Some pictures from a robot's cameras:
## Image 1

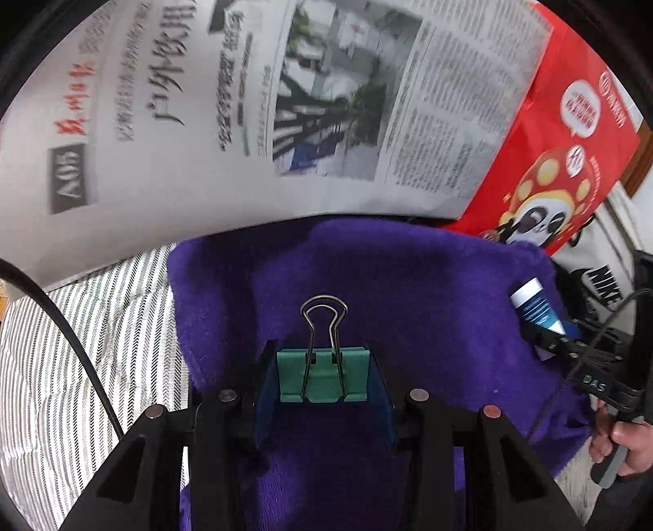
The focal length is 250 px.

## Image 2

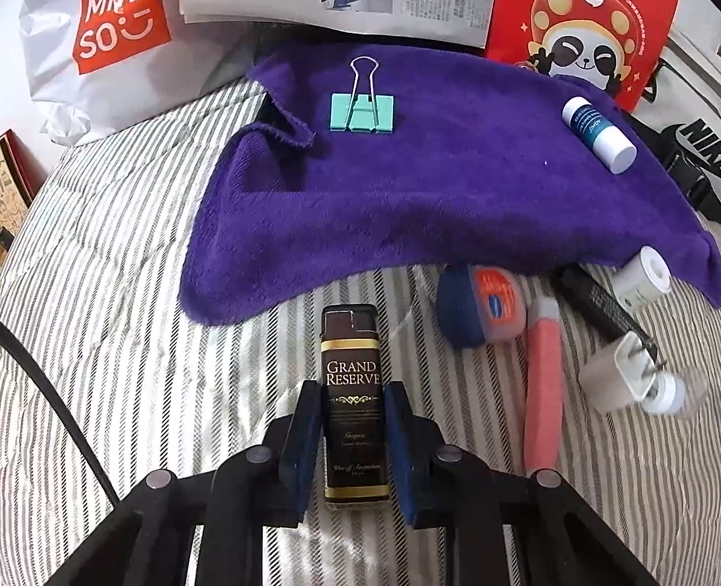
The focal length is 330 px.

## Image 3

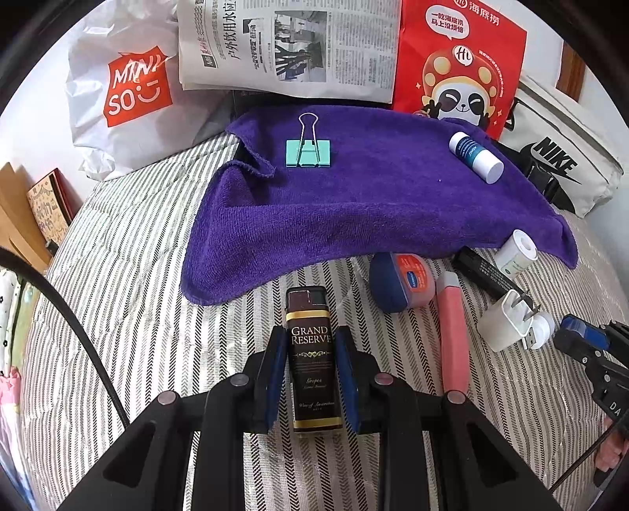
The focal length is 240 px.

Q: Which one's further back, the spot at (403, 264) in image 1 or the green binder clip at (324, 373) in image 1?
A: the spot at (403, 264) in image 1
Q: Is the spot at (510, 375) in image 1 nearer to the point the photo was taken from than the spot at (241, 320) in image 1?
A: no
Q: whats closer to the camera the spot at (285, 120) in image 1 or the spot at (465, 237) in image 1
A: the spot at (285, 120) in image 1
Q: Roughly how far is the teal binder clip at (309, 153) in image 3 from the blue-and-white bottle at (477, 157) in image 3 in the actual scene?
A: ~20.3 cm
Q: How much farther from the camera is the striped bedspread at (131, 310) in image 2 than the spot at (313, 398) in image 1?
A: 2.8 cm
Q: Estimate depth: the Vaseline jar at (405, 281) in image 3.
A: ~12.5 cm
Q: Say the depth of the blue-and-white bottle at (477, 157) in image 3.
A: ~21.6 cm
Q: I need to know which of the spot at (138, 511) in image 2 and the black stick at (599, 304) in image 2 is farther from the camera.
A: the black stick at (599, 304) in image 2
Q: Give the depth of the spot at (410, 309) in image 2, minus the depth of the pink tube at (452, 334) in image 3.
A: 3.2 cm
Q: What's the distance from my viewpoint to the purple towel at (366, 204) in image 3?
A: ~13.1 cm
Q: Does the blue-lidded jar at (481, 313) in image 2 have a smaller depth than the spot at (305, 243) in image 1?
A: yes
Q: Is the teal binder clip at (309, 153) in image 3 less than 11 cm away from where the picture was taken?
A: no
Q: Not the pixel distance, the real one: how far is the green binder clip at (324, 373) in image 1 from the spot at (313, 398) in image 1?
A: ~1.4 cm
